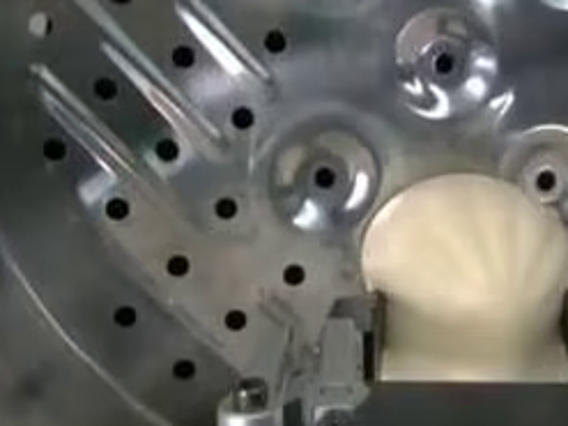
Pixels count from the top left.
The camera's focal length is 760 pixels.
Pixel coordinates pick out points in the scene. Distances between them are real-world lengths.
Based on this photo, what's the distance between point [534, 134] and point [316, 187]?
7.2 centimetres
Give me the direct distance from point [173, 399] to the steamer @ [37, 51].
11.7 centimetres
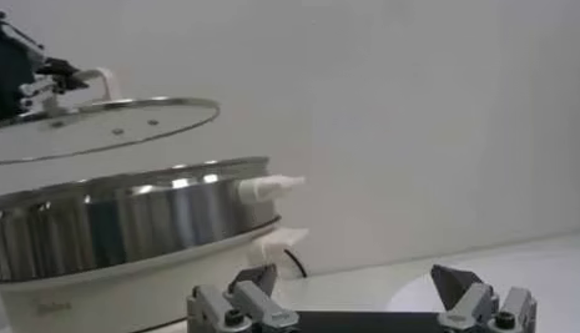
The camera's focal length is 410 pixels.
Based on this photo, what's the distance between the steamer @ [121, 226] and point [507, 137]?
64.0 centimetres
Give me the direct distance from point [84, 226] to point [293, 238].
19.2 centimetres
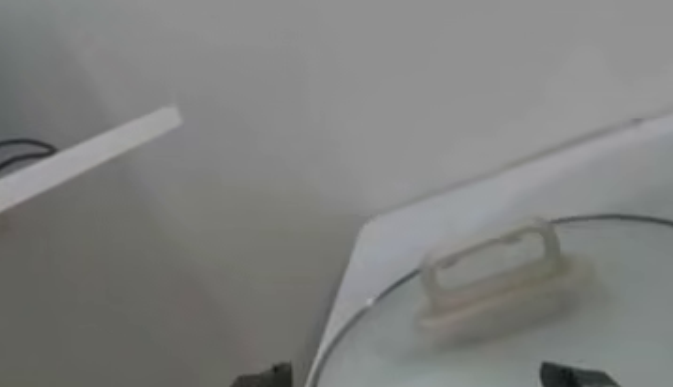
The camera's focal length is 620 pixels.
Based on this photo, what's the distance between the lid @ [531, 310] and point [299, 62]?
41.3 centimetres
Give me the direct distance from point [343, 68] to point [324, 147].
9.4 centimetres
